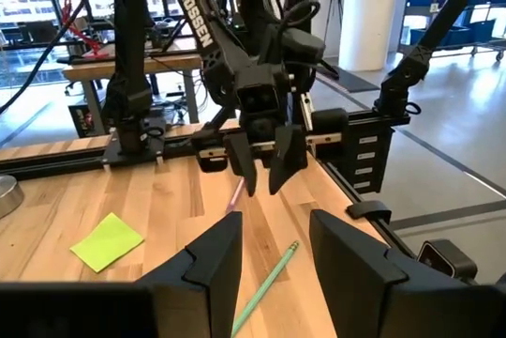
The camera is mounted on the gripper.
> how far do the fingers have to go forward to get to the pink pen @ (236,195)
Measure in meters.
0.37
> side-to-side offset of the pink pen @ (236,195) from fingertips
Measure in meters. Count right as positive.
-0.03
